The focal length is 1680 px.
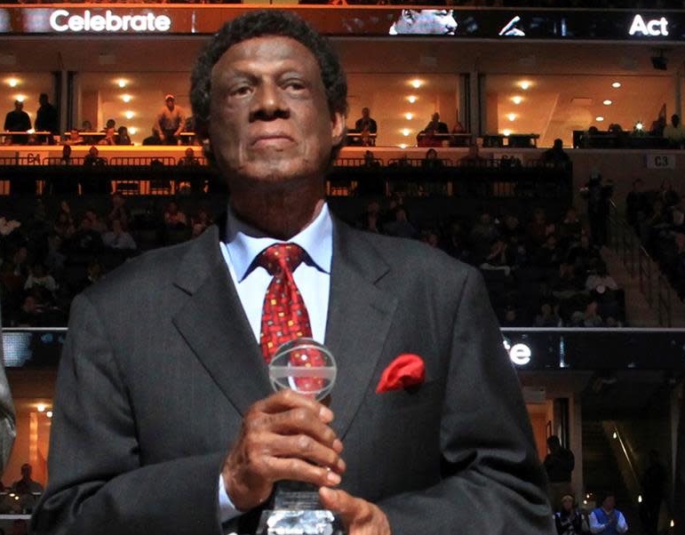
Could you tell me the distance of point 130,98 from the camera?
3871cm

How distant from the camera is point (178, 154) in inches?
1340

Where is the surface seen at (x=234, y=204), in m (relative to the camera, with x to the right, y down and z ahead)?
(-0.25, -0.14, 3.87)

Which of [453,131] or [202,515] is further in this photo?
[453,131]

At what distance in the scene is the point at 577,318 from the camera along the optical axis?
23318 millimetres

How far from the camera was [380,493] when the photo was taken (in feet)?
11.4

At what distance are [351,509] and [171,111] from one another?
31.2 m

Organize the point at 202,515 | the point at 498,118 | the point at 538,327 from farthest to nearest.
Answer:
the point at 498,118, the point at 538,327, the point at 202,515

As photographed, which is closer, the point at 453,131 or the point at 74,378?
the point at 74,378

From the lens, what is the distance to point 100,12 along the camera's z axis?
34804mm

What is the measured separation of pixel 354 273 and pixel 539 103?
36.4 meters

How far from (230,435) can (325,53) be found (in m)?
1.00

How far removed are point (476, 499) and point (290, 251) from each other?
71 centimetres

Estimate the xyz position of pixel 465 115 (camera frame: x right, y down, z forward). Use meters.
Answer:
(2.76, -3.40, 37.56)

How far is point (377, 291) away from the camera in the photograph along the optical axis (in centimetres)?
369

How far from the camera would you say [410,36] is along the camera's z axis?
35254mm

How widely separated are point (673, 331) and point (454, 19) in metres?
14.0

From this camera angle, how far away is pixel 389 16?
3532 cm

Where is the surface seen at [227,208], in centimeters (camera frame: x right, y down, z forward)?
(-27, -14, 396)

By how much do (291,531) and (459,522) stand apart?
61cm

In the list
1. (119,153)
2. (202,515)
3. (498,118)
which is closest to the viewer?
(202,515)

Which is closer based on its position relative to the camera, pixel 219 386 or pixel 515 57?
pixel 219 386

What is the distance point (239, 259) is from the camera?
3825 mm
